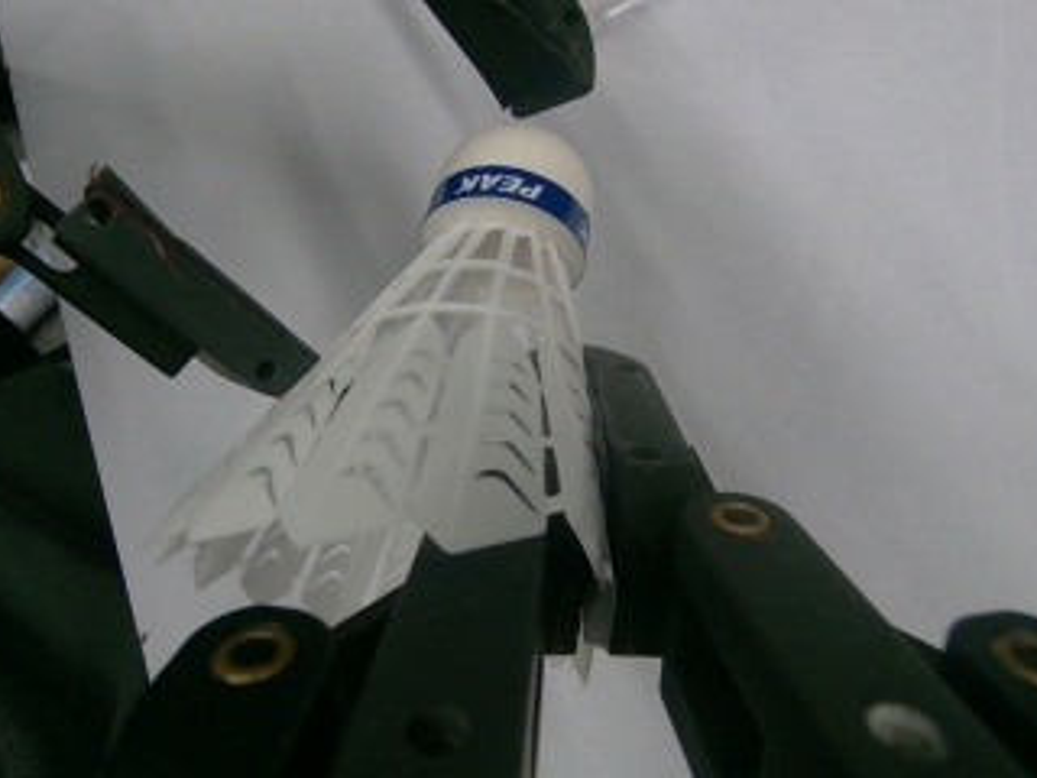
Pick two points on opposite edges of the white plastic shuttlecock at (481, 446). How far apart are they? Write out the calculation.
True span ≈ 3.8 cm
Edge pixels: (342, 337), (605, 543)
Apparent span = sqrt((605 - 342)^2 + (543 - 337)^2) = 334 px
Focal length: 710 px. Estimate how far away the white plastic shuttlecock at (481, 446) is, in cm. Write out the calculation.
Depth = focal length * true span / apparent span = 710 * 3.8 / 334 = 8.1 cm
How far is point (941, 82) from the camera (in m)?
0.185
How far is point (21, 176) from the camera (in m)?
0.081
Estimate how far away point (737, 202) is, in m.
0.182
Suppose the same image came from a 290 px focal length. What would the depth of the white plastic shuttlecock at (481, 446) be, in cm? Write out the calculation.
Depth = focal length * true span / apparent span = 290 * 3.8 / 334 = 3.3 cm
